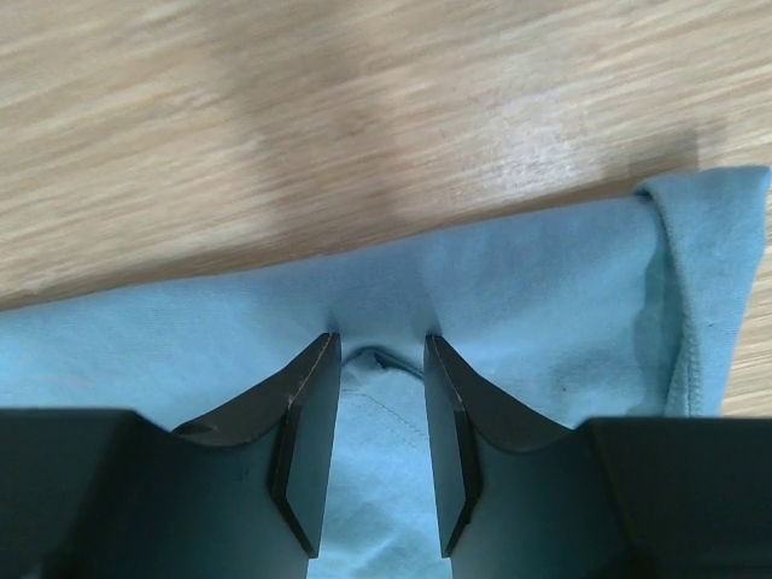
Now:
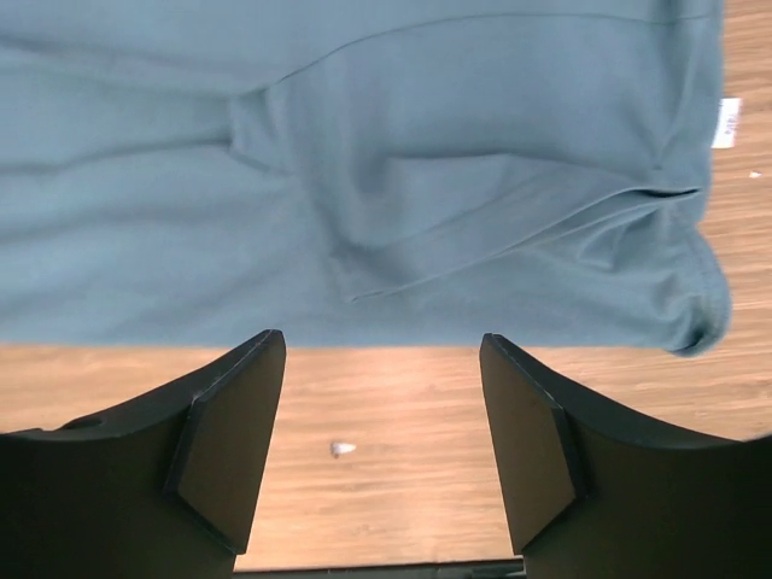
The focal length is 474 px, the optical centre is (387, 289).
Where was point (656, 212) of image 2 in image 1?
out of view
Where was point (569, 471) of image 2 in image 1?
on the gripper
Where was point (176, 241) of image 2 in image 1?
out of view
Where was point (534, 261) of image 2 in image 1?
out of view
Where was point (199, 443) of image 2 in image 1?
on the gripper
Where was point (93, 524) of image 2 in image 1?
on the gripper
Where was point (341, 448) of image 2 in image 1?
out of view
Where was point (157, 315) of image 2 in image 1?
out of view
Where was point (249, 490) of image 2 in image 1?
on the gripper
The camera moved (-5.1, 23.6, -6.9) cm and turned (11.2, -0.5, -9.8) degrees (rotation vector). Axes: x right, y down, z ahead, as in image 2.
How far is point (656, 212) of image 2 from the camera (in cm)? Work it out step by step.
In image 1: out of view, so can't triangulate
Depth by eye ≈ 24.6 cm
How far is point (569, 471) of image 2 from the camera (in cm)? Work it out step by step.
In image 1: it moves with the camera, so can't triangulate
Depth by eye ≈ 7.8 cm
